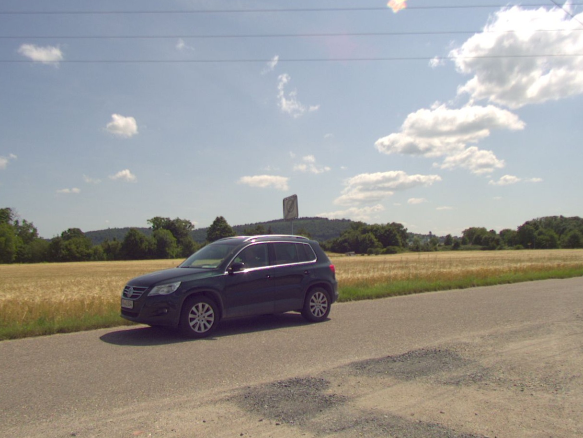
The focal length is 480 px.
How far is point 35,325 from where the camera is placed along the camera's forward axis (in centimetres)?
953

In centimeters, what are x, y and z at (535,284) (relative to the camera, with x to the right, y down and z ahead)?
(908, 241, 1847)

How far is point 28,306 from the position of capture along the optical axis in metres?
9.52

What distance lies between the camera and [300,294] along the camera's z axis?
29.1 ft

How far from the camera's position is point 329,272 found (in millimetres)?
9386

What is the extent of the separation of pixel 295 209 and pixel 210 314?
636 centimetres

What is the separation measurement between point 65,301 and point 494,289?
44.8 ft

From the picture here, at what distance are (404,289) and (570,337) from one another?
6.98 metres

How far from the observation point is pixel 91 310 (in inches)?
412

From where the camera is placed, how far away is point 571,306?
12047 mm

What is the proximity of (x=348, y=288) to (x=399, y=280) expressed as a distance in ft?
26.5

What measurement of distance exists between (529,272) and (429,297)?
1163 centimetres

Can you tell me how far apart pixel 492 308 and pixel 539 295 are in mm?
3947

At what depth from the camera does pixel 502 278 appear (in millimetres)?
19966

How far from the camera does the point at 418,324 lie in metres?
9.06

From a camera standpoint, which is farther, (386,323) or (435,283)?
(435,283)

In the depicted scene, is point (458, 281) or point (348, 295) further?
point (458, 281)

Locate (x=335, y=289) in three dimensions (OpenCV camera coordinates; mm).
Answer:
(867, 1355, 9514)

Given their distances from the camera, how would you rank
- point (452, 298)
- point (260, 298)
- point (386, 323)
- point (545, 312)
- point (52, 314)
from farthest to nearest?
point (452, 298) → point (545, 312) → point (52, 314) → point (386, 323) → point (260, 298)

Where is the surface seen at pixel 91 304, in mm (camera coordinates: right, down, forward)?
(-4570, 1903, 10545)

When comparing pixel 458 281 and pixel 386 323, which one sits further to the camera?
pixel 458 281

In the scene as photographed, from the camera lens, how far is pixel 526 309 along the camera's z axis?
11.3 metres

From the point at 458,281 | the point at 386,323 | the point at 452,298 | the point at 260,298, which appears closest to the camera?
the point at 260,298
